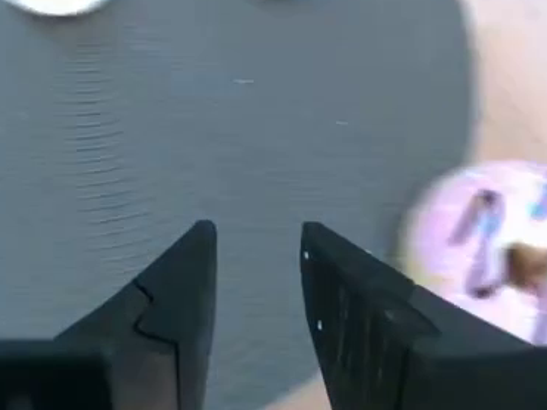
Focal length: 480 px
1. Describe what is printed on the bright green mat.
The mat is gray rather than bright green, and no print is visible on it, only fine ridges.
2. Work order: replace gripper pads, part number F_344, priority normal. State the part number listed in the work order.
F_344
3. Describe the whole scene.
Two black gripper fingers reach in from the bottom over a ridged gray surface with a rounded edge. At the right is part of a blurry, round pink and purple item with a brown patch, and a pale surface shows beyond the gray one. Part of a white object is cut off at the top left.
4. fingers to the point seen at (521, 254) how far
roughly 109 mm
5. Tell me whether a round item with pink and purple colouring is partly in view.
Yes, a round pink and purple item is partly visible at the right edge.
